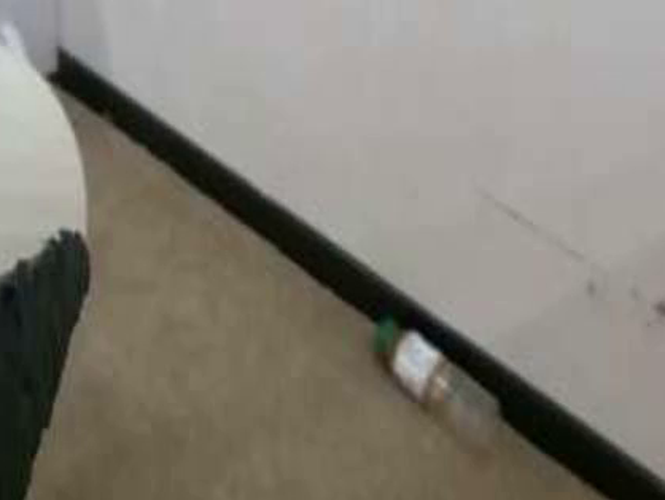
Input: I wonder if pixel (x=331, y=441) is further away from the camera than pixel (x=186, y=284). True or false?
Output: false
Input: From this vantage point, how far off is pixel (x=2, y=336)?
Output: Relative to the camera, pixel (x=2, y=336) sits at a depth of 3.8 in.
Input: Tell me the distance between the camera and pixel (x=579, y=320).
Output: The depth at pixel (x=579, y=320) is 33.4 in.
Input: For this image, determine the depth of pixel (x=307, y=359).
Output: The estimated depth of pixel (x=307, y=359) from the camera is 38.0 in.
